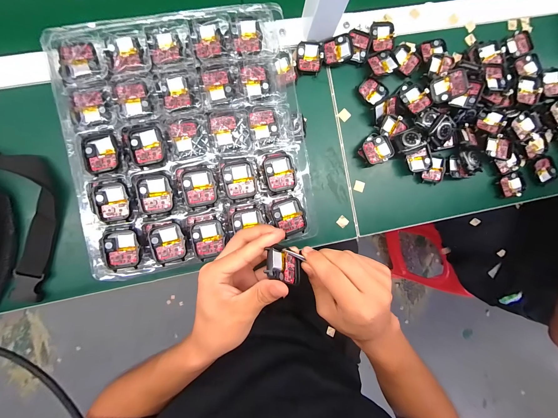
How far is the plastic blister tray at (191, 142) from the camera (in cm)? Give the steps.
Edges: (158, 15), (207, 261)
Physical size ≈ 30.0 cm
Size in pixels = √((207 − 158)² + (261 − 15)²) = 251 px
Focal length ≈ 240 px
Depth = focal length × physical size ÷ size in pixels = 240 × 30.0 ÷ 251 = 28.7 cm
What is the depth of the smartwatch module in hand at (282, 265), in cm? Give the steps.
Edges: (282, 247), (282, 282)
Physical size ≈ 3.5 cm
Size in pixels = 282 − 247 = 35 px
Depth = focal length × physical size ÷ size in pixels = 240 × 3.5 ÷ 35 = 24.0 cm
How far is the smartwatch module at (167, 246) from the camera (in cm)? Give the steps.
Edges: (163, 225), (173, 261)
Physical size ≈ 4.4 cm
Size in pixels = √((173 − 163)² + (261 − 225)²) = 37 px
Depth = focal length × physical size ÷ size in pixels = 240 × 4.4 ÷ 37 = 28.5 cm
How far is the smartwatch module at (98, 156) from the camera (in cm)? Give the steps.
Edges: (97, 135), (106, 172)
Physical size ≈ 4.3 cm
Size in pixels = √((106 − 97)² + (172 − 135)²) = 38 px
Depth = focal length × physical size ÷ size in pixels = 240 × 4.3 ÷ 38 = 27.2 cm
